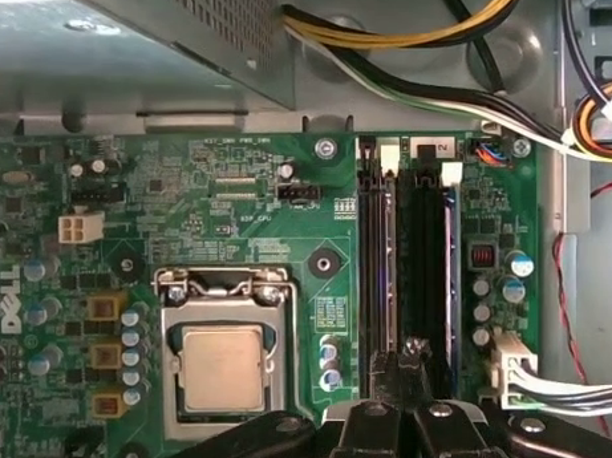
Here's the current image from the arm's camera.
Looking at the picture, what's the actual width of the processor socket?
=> 0.031 meters
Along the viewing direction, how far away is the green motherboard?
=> 0.198 meters
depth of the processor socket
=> 0.194 meters
